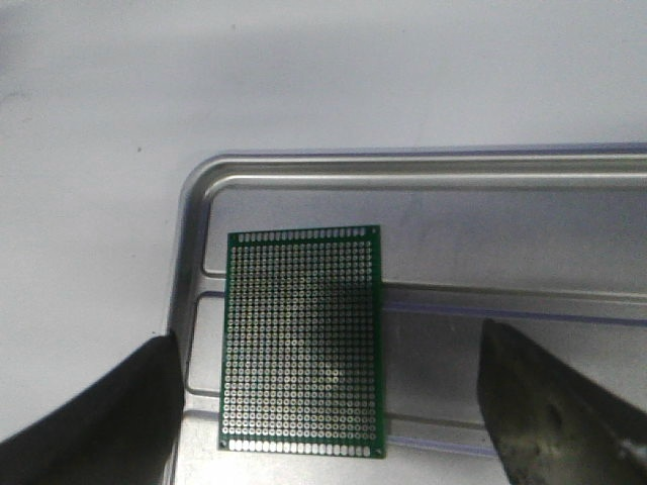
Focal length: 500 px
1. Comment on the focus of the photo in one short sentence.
The image is a little soft, and the dark shapes in the lower corners are blurry.
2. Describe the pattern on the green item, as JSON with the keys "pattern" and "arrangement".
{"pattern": "small ringed holes", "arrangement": "regular grid of rows and columns"}
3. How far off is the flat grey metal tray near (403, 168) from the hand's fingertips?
9.5 cm
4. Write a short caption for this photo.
Green perforated board on a metal tray
